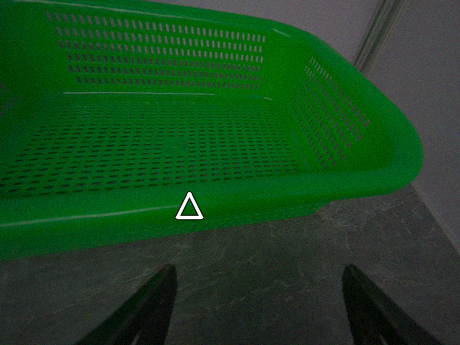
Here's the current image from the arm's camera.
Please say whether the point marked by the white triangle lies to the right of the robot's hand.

no

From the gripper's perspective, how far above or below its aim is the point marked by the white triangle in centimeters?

3.7 centimeters up

